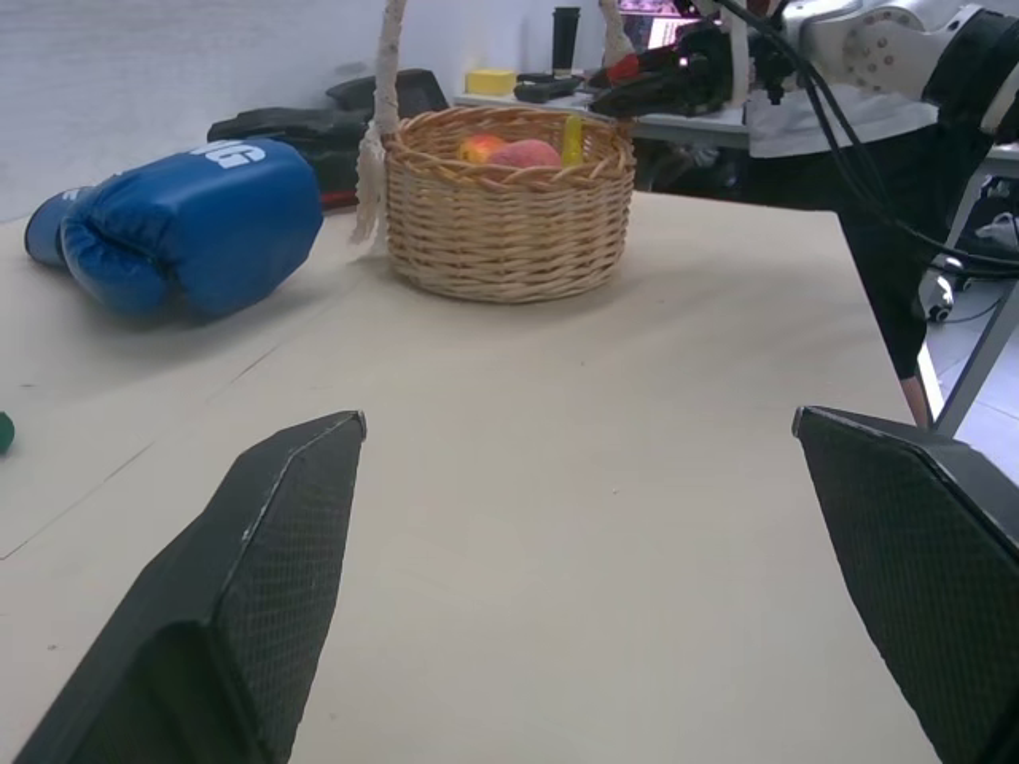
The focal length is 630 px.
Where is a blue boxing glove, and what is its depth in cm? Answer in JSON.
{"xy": [183, 222], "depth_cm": 38.0}
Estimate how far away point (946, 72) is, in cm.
39.0
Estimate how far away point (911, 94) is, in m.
0.411
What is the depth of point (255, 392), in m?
0.357
